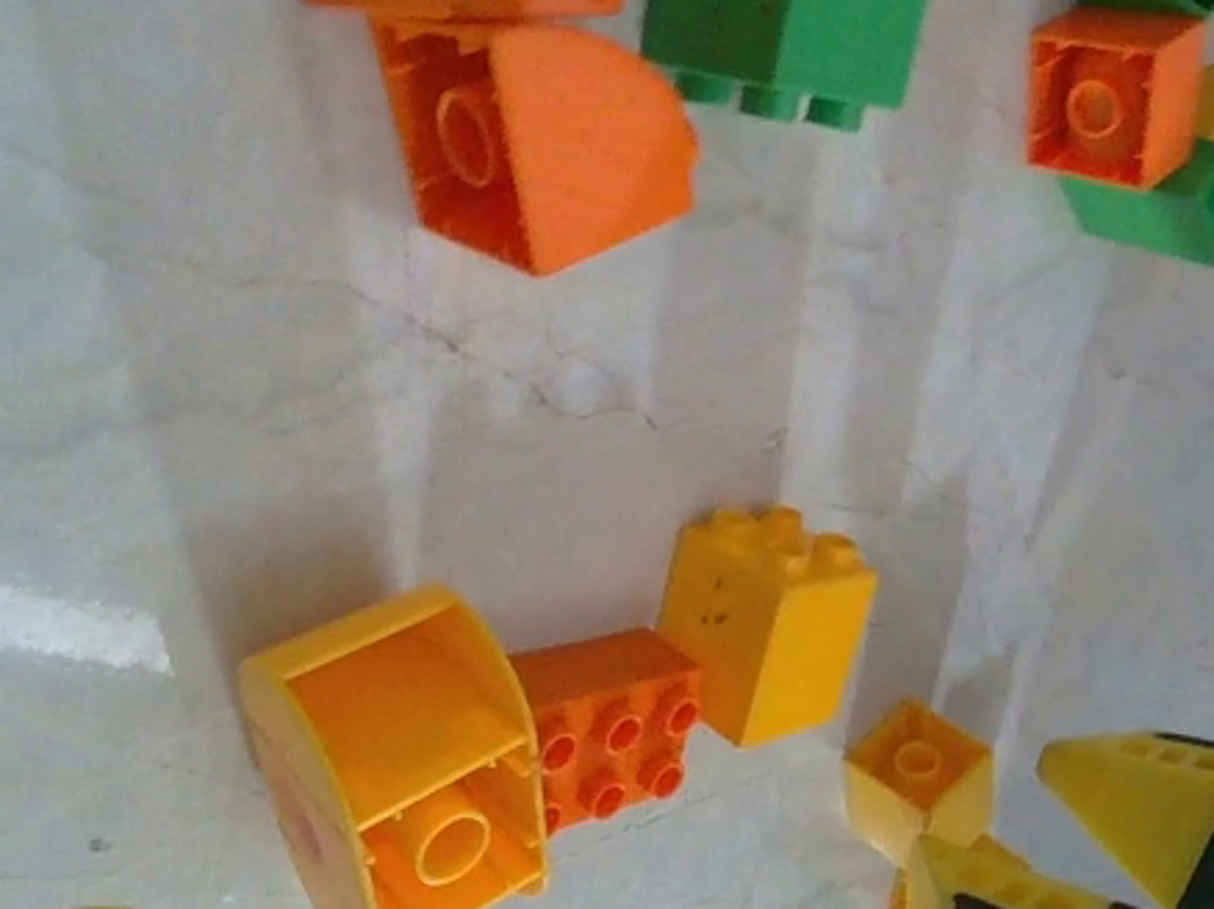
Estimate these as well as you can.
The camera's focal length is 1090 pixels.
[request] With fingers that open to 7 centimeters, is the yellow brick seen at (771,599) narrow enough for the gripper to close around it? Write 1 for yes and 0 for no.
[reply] 1
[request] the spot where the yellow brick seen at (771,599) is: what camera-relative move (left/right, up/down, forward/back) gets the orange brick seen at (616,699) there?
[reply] Right 3.1 centimeters, up 1.9 centimeters, forward 0.4 centimeters
